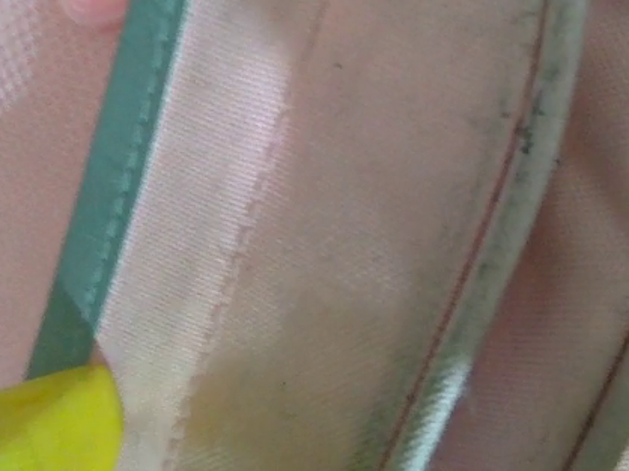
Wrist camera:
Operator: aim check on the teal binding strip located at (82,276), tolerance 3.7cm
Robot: no
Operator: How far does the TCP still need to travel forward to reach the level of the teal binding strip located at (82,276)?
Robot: 0.7cm along the approach axis.
